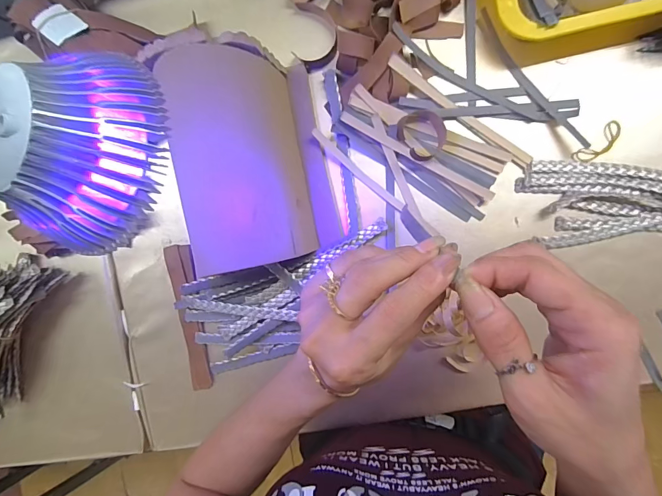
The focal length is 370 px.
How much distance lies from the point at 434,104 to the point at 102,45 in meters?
0.339

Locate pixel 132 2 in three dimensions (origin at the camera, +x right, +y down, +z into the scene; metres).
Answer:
(-0.223, -0.276, 0.412)

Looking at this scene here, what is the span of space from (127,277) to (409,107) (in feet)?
1.216

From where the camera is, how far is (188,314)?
16.24 inches

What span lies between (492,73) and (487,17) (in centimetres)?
5.3

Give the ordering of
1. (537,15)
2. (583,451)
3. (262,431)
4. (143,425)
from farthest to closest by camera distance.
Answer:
(143,425)
(537,15)
(262,431)
(583,451)

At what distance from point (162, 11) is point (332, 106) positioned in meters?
0.219

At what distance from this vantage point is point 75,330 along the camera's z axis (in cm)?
45.1

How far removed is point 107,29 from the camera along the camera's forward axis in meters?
0.368

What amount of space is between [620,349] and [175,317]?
1.330 ft

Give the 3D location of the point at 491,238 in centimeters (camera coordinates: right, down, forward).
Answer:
(16.7, -1.0, 38.8)

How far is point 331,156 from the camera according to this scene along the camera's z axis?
0.399 metres

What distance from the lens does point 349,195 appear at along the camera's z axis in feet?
1.292

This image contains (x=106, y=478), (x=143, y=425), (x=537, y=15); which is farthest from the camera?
(x=106, y=478)

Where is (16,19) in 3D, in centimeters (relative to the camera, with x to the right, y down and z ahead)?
(-31.2, -22.7, 36.2)

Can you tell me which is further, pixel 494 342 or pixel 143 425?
pixel 143 425

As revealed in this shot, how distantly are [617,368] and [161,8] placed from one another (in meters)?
0.508

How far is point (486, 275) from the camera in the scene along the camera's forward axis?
0.599 ft

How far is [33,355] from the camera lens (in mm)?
453

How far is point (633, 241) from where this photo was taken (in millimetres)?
367

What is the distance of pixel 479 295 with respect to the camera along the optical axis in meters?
0.183

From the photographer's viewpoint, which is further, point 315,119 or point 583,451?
point 315,119

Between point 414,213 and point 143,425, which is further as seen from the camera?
point 143,425
